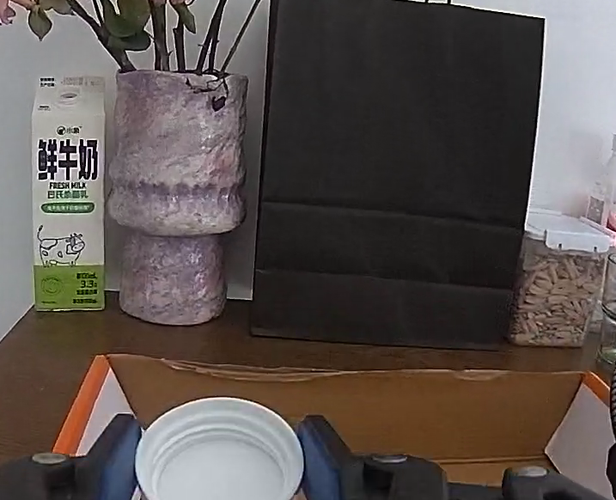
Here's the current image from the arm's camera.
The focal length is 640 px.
The 3D distance between point (220, 253) and point (564, 219) comes to 38.0 cm.
Taking point (449, 439) as the reference, point (70, 380) is farther away by 6.8 cm.
The depth of point (597, 330) is 65.9 cm.
Measured from the camera, point (220, 253) is 63.4 cm away.
From point (576, 149) to point (597, 330) it is 20.9 cm.
